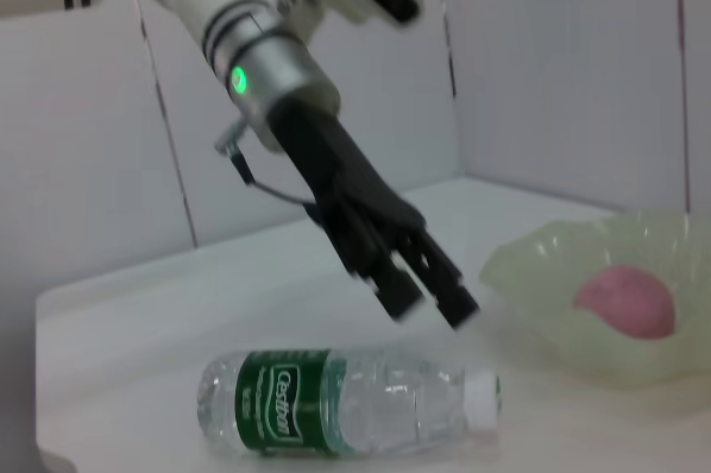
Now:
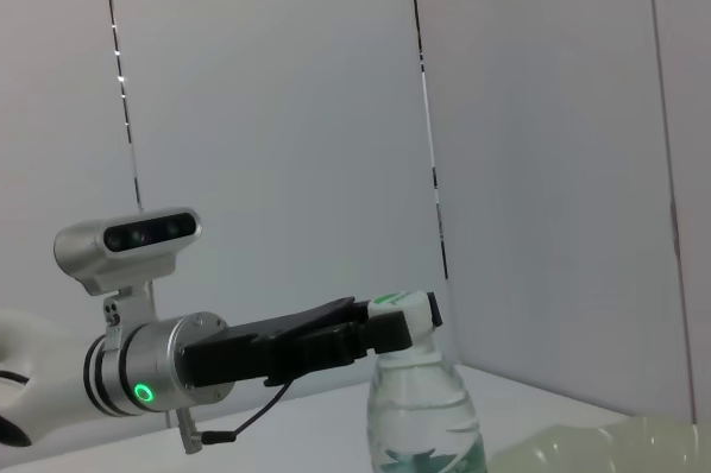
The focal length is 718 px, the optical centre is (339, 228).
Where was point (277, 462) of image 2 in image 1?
[300, 270]
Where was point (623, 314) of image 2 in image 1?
[625, 116]
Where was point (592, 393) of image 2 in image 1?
[592, 194]
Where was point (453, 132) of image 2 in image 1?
out of view
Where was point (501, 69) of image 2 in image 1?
out of view
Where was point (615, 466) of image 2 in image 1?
[609, 254]
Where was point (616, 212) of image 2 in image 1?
[623, 12]
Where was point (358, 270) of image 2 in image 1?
[365, 89]
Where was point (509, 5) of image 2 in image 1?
out of view
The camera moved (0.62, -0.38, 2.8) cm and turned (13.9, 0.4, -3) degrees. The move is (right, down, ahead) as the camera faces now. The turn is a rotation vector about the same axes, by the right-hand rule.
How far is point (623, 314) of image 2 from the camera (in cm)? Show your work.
In image 1: (625, 116)
Lens distortion: small
Without the rotation = (625, 116) rotated by (-13.9, -0.4, 3) degrees = (618, 306)
Shift in y = 306 - 314 = -8 px, too small to triangulate
Estimated depth: about 71.3 cm
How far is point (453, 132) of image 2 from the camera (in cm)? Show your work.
In image 1: out of view, so can't triangulate
Estimated depth: about 93.3 cm
